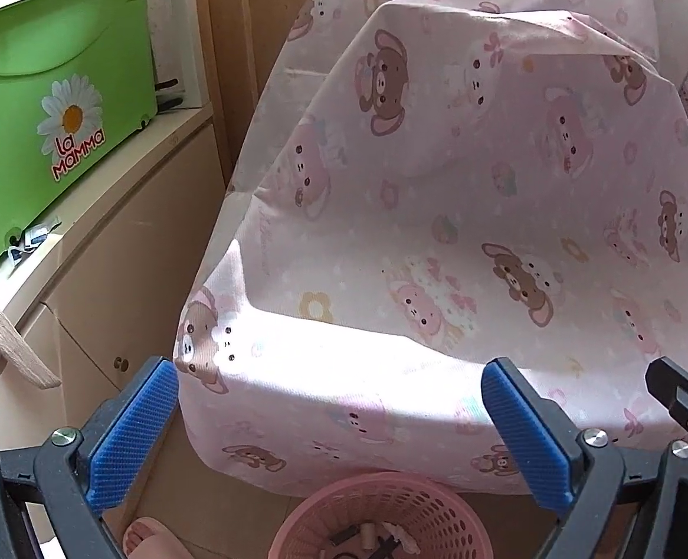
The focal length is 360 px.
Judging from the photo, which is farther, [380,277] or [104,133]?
[104,133]

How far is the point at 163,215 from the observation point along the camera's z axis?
1.610 feet

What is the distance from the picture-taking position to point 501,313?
0.270 meters

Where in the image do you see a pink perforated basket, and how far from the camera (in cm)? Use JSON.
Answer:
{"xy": [294, 545], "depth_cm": 34.9}

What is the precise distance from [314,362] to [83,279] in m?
0.306

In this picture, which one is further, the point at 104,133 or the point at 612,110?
the point at 104,133

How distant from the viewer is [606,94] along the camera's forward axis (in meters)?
0.235

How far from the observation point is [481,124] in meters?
0.288

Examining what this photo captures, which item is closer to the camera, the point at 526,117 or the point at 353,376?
the point at 353,376

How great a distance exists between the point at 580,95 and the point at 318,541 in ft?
2.127

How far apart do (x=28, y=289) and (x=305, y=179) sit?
0.997ft

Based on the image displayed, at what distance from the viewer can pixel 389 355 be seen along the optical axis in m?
0.245

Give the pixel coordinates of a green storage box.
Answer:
[12, 143]

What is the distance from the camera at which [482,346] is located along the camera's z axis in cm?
24.9

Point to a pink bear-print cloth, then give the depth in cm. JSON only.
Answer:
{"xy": [478, 215], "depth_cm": 33.5}

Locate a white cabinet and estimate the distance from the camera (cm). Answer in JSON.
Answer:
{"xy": [135, 244], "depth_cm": 43.7}

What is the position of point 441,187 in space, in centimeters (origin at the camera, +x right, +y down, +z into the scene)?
(9.4, -8.7, 33.2)

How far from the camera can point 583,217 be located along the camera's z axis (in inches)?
12.81

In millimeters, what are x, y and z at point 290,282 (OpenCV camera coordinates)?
(-43, 3, 289)

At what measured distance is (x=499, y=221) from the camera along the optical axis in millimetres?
332

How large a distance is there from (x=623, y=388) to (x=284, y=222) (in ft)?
1.045
